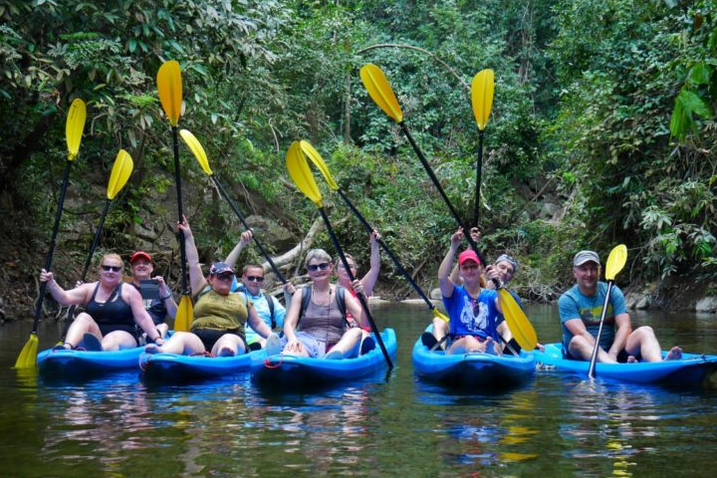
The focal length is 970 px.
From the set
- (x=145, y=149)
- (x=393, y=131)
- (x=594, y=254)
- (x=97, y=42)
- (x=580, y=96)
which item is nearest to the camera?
(x=594, y=254)

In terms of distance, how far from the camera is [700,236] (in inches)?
478

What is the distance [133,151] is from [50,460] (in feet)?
27.6

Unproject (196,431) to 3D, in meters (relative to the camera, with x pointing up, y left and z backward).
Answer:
(-0.80, 0.67, -4.03)

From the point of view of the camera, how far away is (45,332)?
30.2ft

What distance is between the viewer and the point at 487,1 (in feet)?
64.8

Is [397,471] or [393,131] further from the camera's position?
[393,131]

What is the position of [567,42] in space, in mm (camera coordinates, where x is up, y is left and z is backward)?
(3161, -3353, -15530)

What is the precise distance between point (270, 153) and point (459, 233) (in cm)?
865

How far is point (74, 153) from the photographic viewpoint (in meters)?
7.03

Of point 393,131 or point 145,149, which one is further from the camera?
point 393,131

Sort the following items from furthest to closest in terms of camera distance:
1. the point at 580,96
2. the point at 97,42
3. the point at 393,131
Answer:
1. the point at 393,131
2. the point at 580,96
3. the point at 97,42

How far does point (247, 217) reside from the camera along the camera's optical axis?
1523cm

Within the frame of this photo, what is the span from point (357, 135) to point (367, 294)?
12.7 meters

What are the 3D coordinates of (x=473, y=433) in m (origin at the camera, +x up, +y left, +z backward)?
(-0.80, -0.47, -4.00)

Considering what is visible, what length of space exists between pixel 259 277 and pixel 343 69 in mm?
10006

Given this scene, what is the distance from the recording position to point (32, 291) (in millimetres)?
10952

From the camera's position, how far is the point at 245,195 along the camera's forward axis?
13683mm

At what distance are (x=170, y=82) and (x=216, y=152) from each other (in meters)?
5.65

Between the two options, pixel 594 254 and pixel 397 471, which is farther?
pixel 594 254

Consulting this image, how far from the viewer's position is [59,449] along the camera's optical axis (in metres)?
3.63

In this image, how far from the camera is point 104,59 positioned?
27.8ft

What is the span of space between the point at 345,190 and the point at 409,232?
4.68ft
